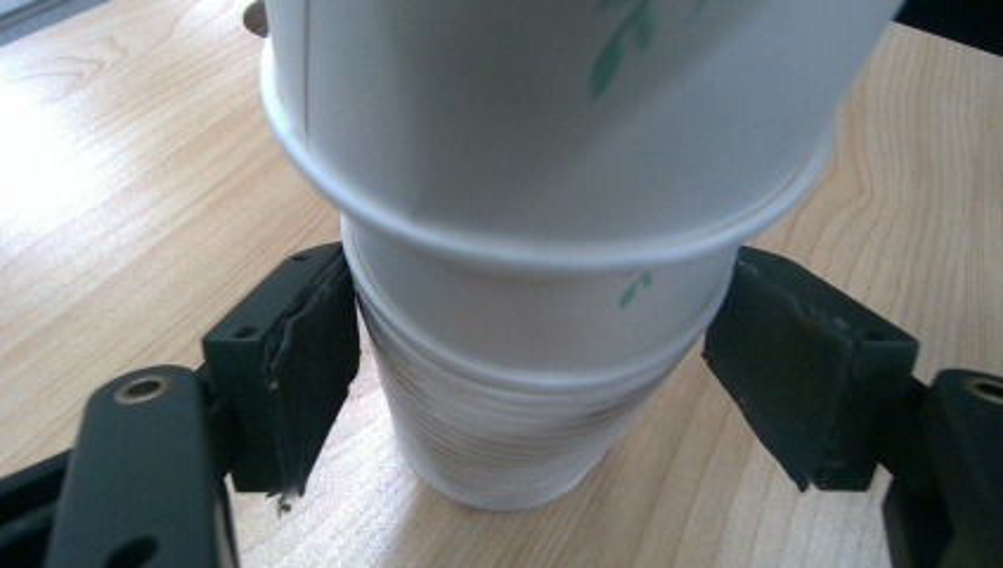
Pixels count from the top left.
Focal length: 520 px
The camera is 167 mm above the tabletop.
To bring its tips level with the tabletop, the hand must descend 75 mm.
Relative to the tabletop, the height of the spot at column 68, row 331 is 0 mm.
